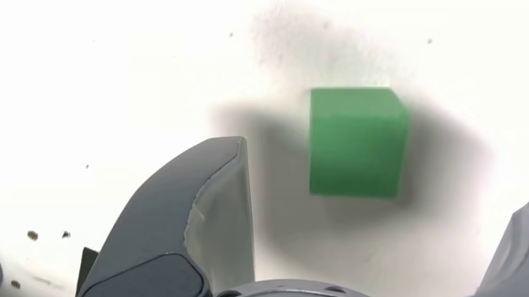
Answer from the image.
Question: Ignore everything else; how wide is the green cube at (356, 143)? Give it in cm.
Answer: 4.0 centimetres

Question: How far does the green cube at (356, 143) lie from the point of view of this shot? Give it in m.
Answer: 0.153 metres

